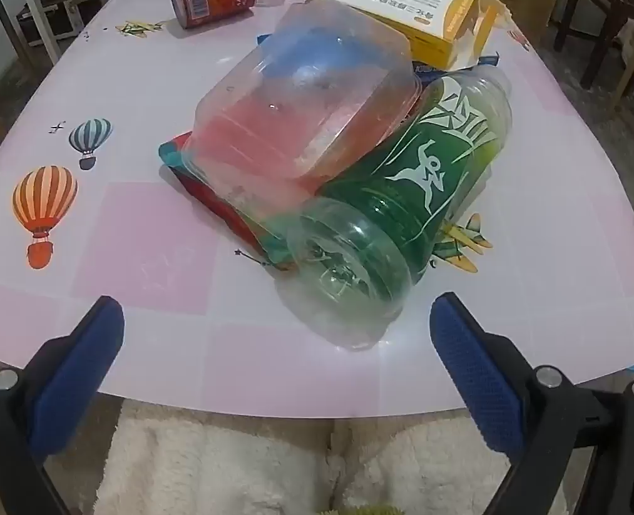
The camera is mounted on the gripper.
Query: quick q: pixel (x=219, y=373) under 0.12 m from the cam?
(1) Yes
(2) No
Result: 2
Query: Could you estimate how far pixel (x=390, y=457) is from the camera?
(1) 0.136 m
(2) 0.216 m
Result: 2
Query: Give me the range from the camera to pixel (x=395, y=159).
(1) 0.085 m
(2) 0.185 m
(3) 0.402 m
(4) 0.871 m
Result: 2
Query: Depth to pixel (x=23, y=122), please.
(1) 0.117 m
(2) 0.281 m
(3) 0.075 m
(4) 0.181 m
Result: 2
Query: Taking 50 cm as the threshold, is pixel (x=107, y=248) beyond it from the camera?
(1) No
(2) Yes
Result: 1
